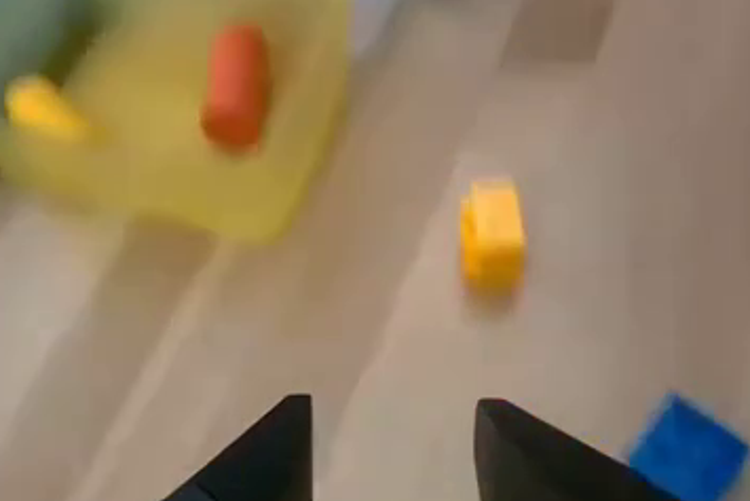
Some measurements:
Prompt: Find the true width of the small orange block at (489, 210). Give it in cm. Tell me briefly.
Response: Looks like 2.5 cm.

Prompt: How long is the small orange block at (489, 210), measured along its longest visible side in cm? Tell me briefly.
Response: I make the small orange block at (489, 210) about 4.6 cm.

